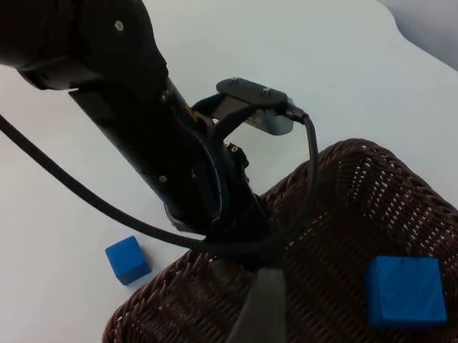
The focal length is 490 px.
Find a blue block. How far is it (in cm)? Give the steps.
Position in the image: (405, 293)
Endpoints: (367, 292), (443, 292)
Size in the image = 443 - 367 = 76 px
Real size ≈ 6.0 cm
Depth = focal length × real size / size in the image = 490 × 6.0 / 76 = 38.7 cm
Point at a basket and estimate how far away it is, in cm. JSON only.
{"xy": [374, 208], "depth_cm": 47.8}
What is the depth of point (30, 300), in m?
0.450
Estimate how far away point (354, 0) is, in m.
0.649
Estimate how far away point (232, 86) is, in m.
0.385
